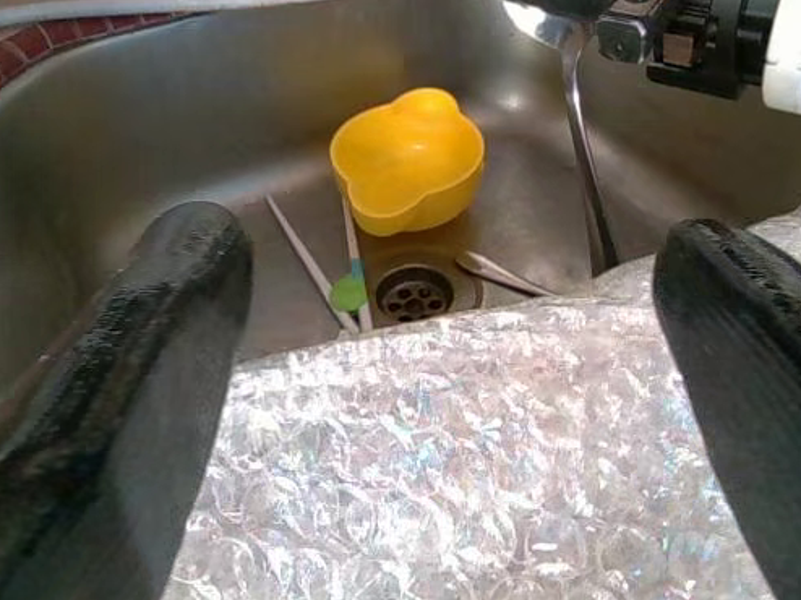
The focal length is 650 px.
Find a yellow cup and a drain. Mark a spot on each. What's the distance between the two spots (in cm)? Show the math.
Yellow cup: pixel (407, 158), depth ≈ 47.1 cm
Drain: pixel (412, 292), depth ≈ 43.3 cm
Difference across the image ≈ 9.3 cm
Depth difference = 47.1 - 43.3 = 3.8 cm
Total distance = √(difference across the image² + depth difference²) = √(9.3² + 3.8²) = 10.0 cm
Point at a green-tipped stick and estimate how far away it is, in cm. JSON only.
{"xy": [355, 268], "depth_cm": 44.0}
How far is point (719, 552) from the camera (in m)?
0.114
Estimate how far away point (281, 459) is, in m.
0.122
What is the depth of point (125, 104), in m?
0.415
